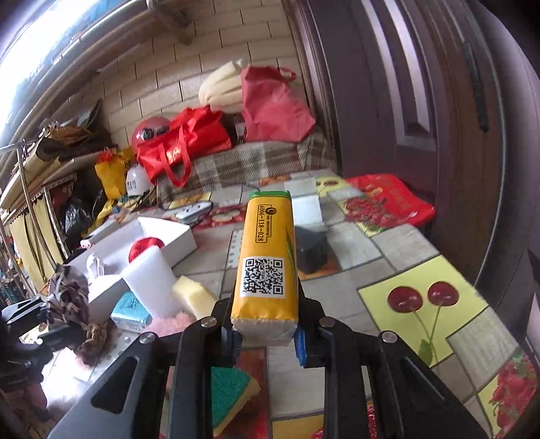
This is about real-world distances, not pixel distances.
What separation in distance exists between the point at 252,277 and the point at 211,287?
0.21 metres

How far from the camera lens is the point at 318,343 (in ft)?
0.22

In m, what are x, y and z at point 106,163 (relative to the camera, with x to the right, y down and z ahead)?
(-0.801, -0.325, 0.768)

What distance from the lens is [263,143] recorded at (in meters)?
0.71

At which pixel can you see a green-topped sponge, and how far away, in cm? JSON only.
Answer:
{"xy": [233, 391], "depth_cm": 10.9}

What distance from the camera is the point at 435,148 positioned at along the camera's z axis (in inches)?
15.25

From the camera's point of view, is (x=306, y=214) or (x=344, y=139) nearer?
(x=306, y=214)

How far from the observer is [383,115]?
23.47 inches

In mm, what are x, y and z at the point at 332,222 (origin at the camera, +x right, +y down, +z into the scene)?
(114, -13, 350)

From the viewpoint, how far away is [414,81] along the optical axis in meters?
0.36

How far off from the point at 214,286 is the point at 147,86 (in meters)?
1.24

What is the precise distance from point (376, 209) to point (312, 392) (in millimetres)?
319

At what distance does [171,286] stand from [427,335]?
9.72 inches

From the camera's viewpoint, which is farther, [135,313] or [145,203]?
[145,203]

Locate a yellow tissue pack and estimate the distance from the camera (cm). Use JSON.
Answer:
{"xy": [266, 263], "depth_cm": 7.8}

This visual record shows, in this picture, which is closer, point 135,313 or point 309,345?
point 309,345

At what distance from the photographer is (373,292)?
0.20 m

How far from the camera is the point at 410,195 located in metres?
0.54

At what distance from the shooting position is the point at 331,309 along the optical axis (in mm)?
193
